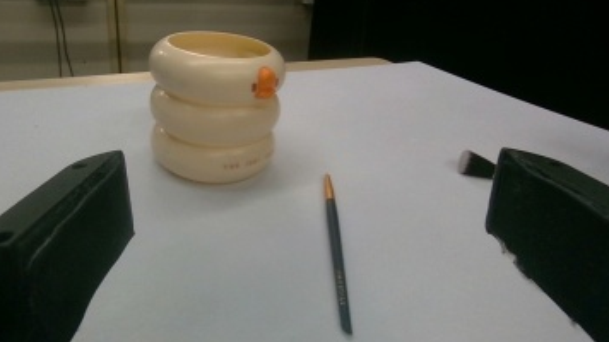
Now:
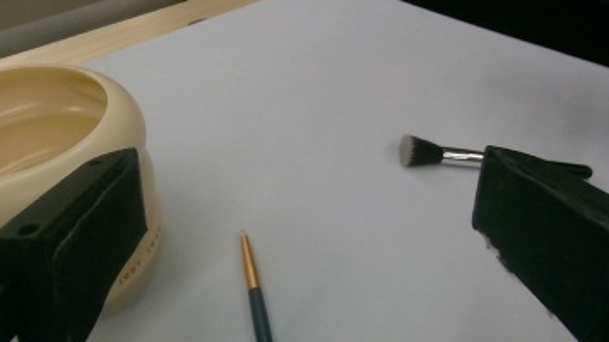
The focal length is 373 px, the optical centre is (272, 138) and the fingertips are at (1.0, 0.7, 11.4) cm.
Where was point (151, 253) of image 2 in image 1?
[263, 161]
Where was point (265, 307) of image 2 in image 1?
[336, 212]
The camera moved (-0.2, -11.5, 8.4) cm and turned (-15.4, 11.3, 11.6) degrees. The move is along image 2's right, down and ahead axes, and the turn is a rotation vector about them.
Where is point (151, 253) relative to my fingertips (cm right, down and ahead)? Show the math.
Match in image 1: (263, 161)
Lens distortion: small
Corrected for the turn = (263, 161) rotated by (15.4, -11.3, -11.6) degrees = (182, 68)
Disparity in y = 68 - 253 = -185 px
Pixels from centre = 68 - 138 = -70 px
Depth = (focal length × move down - pixels from centre × move ahead) / disparity = (373 × (-11.5) - (-70) × 8.4) / (-185) = (-4289.5 - (-588)) / (-185) = -3701.5 / (-185) = 20.0 cm
Right of the camera = (x - centre x) × depth / focal length = (151 - 272) × 20.0 / 373 = -6.5 cm
Down from the camera = (y - centre y) × depth / focal length = (253 - 138) × 20.0 / 373 = 6.2 cm
Offset = (right, down, depth) - fingertips = (-6.5, 6.2, 20.0) - (1.0, 0.7, 11.4) = (-7.5, 5.5, 8.6) cm
Between the fingers? no
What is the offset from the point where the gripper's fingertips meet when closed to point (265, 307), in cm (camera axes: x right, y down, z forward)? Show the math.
Match in image 1: (336, 212)
Lens distortion: small
Corrected for the turn = (336, 212) rotated by (15.4, -11.3, -11.6) degrees = (265, 104)
Disparity in y = 104 - 307 = -203 px
Pixels from centre = 104 - 138 = -34 px
Depth = (focal length × move down - pixels from centre × move ahead) / disparity = (373 × (-11.5) - (-34) × 8.4) / (-203) = (-4289.5 - (-285.6)) / (-203) = -4003.9 / (-203) = 19.7 cm
Right of the camera = (x - centre x) × depth / focal length = (265 - 272) × 19.7 / 373 = -0.4 cm
Down from the camera = (y - centre y) × depth / focal length = (307 - 138) × 19.7 / 373 = 8.9 cm
Offset = (right, down, depth) - fingertips = (-0.4, 8.9, 19.7) - (1.0, 0.7, 11.4) = (-1.4, 8.2, 8.3) cm
Between the fingers? no
